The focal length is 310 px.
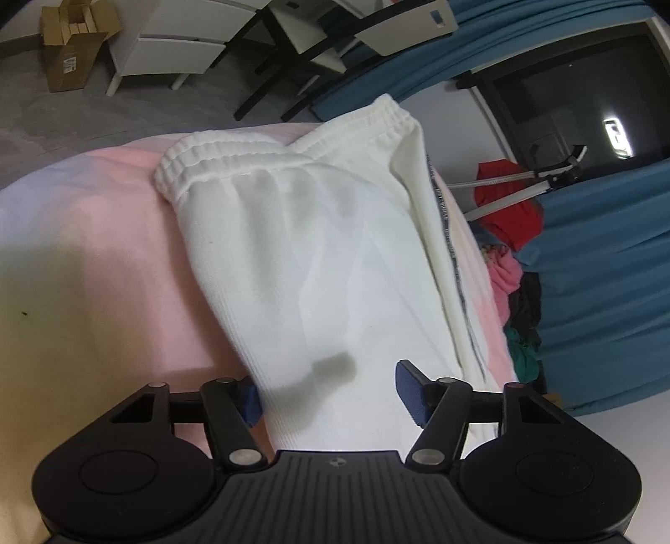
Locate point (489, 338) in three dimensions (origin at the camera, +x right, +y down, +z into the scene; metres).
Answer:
(0.330, 0.096, 0.631)

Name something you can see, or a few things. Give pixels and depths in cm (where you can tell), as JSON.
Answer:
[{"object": "white tripod", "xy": [516, 199], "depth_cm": 110.9}, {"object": "cardboard box", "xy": [71, 46]}, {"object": "elastic waistband", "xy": [235, 159], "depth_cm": 19.2}]

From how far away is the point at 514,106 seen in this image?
1432 mm

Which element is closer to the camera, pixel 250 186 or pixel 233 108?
pixel 250 186

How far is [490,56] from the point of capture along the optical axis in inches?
47.56

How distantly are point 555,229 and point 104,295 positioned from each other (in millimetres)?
1916

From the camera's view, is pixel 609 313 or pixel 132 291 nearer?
pixel 132 291

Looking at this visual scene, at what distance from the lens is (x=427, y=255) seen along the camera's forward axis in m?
0.416

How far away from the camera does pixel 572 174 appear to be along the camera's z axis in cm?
89.8

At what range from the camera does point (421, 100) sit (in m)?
1.598

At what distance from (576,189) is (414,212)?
5.059ft

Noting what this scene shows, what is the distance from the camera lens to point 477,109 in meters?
1.474

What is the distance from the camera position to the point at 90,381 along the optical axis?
0.359 feet

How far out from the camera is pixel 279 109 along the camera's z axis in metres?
1.474

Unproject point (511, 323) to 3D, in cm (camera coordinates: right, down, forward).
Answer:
(88.6, 14.9, 143.7)

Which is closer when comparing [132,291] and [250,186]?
[132,291]

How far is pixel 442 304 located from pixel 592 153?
182.0 cm

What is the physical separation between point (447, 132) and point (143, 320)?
1920mm
